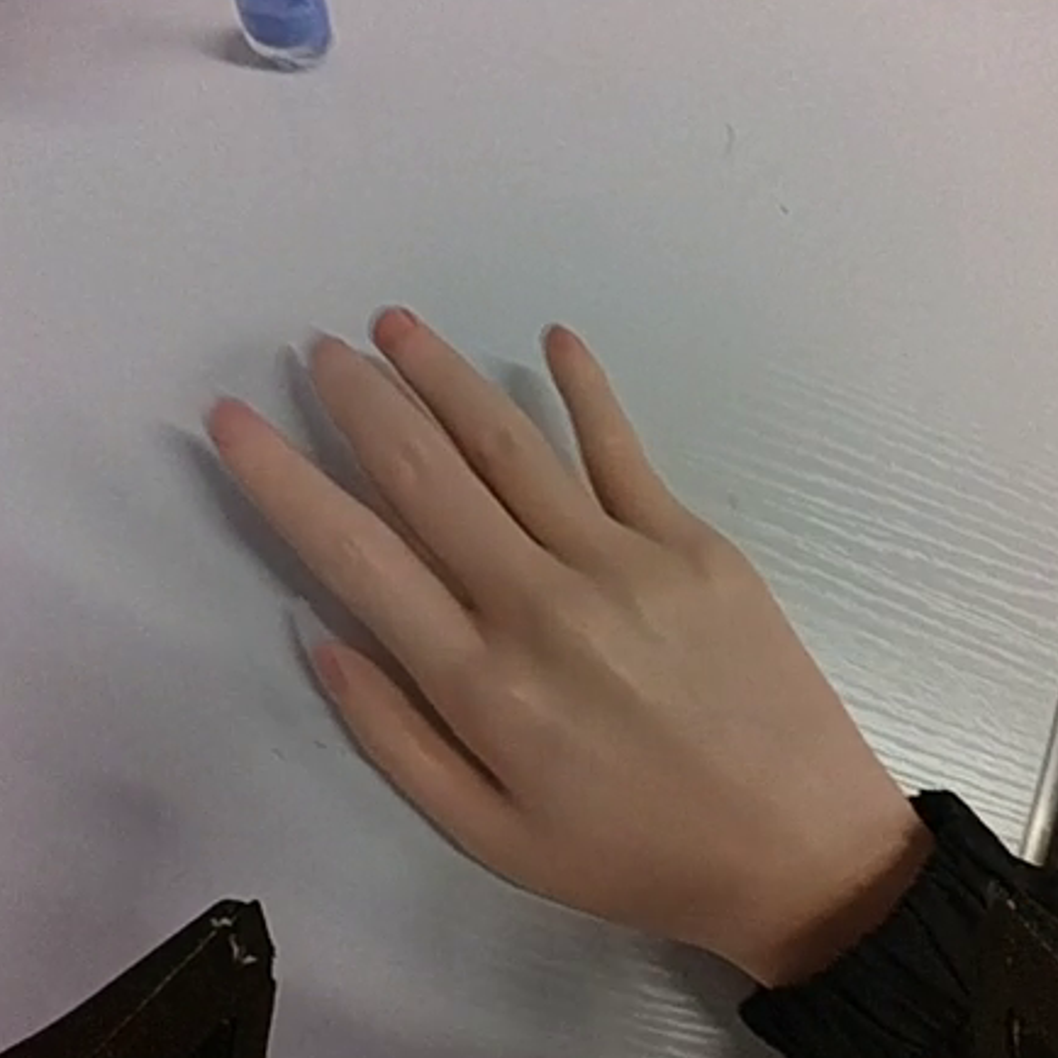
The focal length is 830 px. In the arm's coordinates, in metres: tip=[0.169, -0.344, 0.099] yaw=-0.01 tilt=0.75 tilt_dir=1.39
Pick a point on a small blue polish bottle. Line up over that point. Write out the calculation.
Small blue polish bottle: pixel (284, 10)
Spot straight below the gripper: (571, 888)
Offset right in the image ~ -0.098 m
Offset up in the image ~ 0.242 m
Image right, in the arm's axes = (cos(yaw), sin(yaw)) = (cos(-0.01), sin(-0.01)) = (1.000, -0.010)
Image up, in the arm's axes = (-sin(yaw), cos(yaw)) = (0.010, 1.000)
Move = offset right * image right + offset up * image up = -0.098 * (1.000, -0.010) + 0.242 * (0.010, 1.000) = (-0.096, 0.243) m
New position = tip + move = (0.169, -0.344) + (-0.096, 0.243) = (0.073, -0.101) m
Length of the move = sqrt((-0.096)**2 + 0.243**2) = 0.261 m
Lined up to begin with (within 0.02 m)? 0.261 >= 0.02, so no
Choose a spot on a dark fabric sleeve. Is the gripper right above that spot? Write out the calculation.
Dark fabric sleeve: pixel (878, 1025)
Spot straight below the gripper: (571, 888)
Offset right in the image ~ 0.055 m
Offset up in the image ~ -0.026 m
Image right, in the arm's axes = (cos(yaw), sin(yaw)) = (cos(-0.01), sin(-0.01)) = (1.000, -0.010)
Image up, in the arm's axes = (-sin(yaw), cos(yaw)) = (0.010, 1.000)
Move = offset right * image right + offset up * image up = 0.055 * (1.000, -0.010) + (-0.026) * (0.010, 1.000) = (0.055, -0.027) m
New position = tip + move = (0.169, -0.344) + (0.055, -0.027) = (0.224, -0.371) m
Length of the move = sqrt(0.055**2 + (-0.027)**2) = 0.061 m
Lined up (within 0.02 m)? 0.061 >= 0.02, so no
